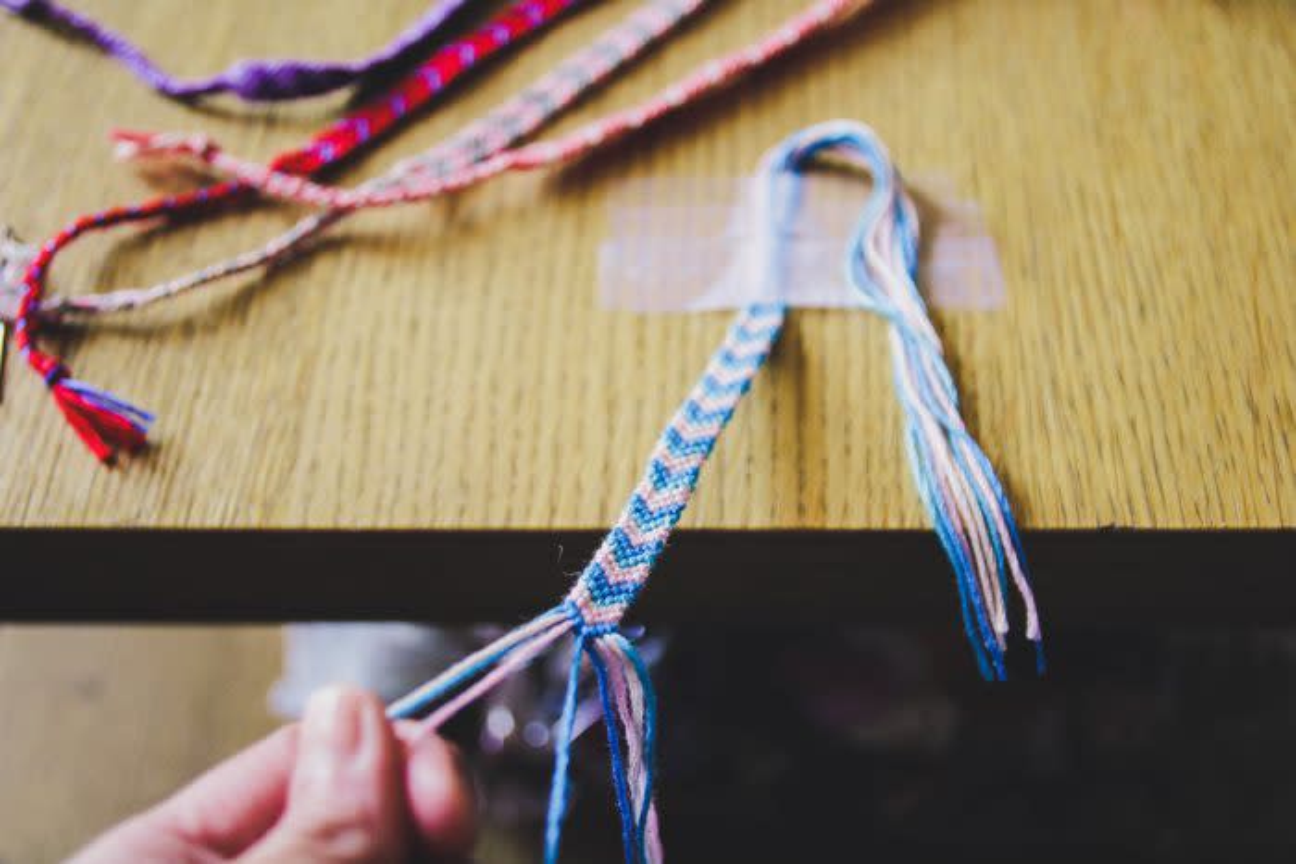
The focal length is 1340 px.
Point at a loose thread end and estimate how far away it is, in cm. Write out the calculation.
Pixel: (102, 419)
Edges: (50, 385), (143, 446)
Apparent size = sqrt((143 - 50)^2 + (446 - 385)^2) = 111 px
Actual size: about 2.2 cm
Distance from the camera = focal length * actual size / apparent size = 1340 * 2.2 / 111 = 26.6 cm
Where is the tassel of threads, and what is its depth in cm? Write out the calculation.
Pixel: (930, 404)
Edges: (841, 121), (1041, 670)
Apparent size = sqrt((1041 - 841)^2 + (670 - 121)^2) = 584 px
Actual size: about 11.2 cm
Distance from the camera = focal length * actual size / apparent size = 1340 * 11.2 / 584 = 25.7 cm
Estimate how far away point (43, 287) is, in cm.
28.0
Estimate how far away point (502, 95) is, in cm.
30.9
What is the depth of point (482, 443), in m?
0.259
